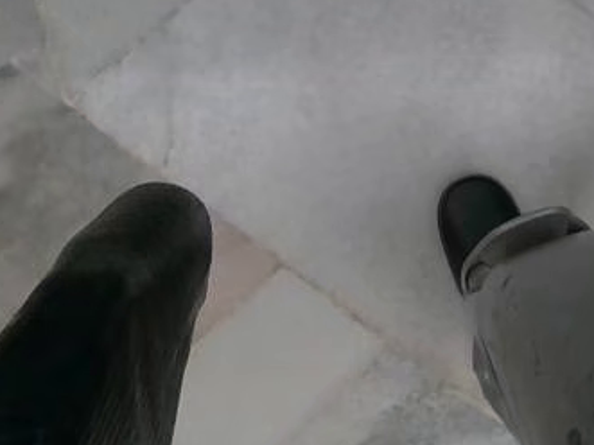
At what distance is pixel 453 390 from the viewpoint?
2.003 ft

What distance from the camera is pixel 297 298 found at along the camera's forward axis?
0.62 metres

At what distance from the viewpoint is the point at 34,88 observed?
0.62m

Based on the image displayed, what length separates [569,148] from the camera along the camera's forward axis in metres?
0.57

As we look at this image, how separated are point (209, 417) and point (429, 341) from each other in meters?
0.20

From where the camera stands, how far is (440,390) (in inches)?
24.09

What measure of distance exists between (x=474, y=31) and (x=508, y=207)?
14.5 centimetres

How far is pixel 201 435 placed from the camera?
2.119 feet

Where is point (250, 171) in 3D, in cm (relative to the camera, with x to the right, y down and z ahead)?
(-3.7, -4.2, 60.9)

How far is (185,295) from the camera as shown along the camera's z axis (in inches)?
3.67

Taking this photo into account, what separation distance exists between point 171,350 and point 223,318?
54.7cm

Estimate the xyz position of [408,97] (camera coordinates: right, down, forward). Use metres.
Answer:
(0.091, -0.102, 0.584)

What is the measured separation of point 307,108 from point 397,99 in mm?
74

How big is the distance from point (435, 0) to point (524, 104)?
11.2cm

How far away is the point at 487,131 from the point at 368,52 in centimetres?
11.7

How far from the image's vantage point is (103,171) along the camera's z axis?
62.4cm

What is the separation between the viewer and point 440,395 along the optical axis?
613 millimetres

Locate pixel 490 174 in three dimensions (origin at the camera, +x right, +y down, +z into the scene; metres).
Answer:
(0.160, -0.039, 0.583)
